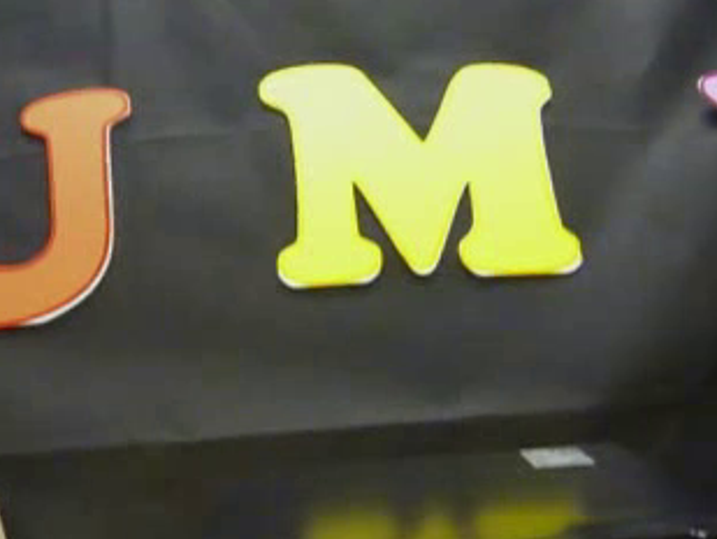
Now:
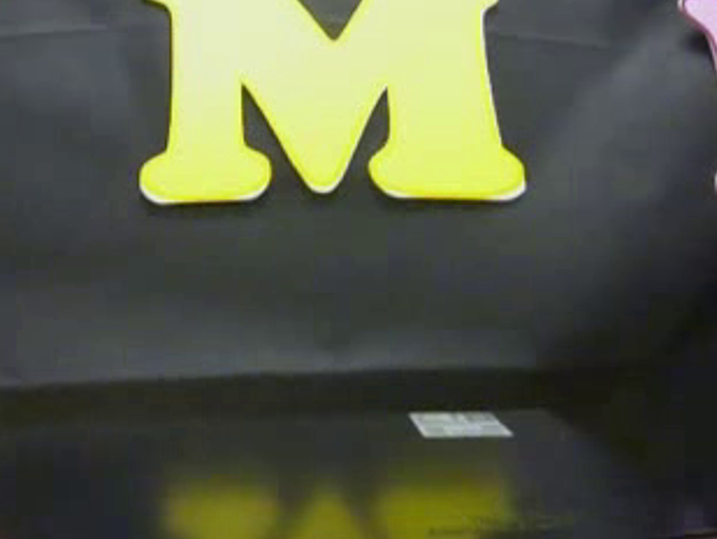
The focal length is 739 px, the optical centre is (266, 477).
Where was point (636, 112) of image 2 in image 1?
[668, 185]
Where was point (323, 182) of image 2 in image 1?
[424, 265]
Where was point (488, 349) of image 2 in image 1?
[562, 395]
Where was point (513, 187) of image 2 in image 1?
[573, 260]
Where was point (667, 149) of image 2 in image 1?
[694, 215]
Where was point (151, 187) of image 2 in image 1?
[287, 273]
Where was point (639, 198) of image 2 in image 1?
[673, 261]
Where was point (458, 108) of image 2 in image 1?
[526, 195]
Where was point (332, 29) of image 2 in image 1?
[421, 129]
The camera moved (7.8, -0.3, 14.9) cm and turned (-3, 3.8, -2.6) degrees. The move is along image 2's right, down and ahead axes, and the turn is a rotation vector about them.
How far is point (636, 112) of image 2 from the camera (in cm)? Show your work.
Same point in image 1: (668, 185)
Lens distortion: too large to triangulate
Depth by eye ≈ 54.3 cm
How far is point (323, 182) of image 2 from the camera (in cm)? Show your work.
Same point in image 1: (424, 265)
Lens distortion: too large to triangulate
Depth by eye ≈ 55.2 cm
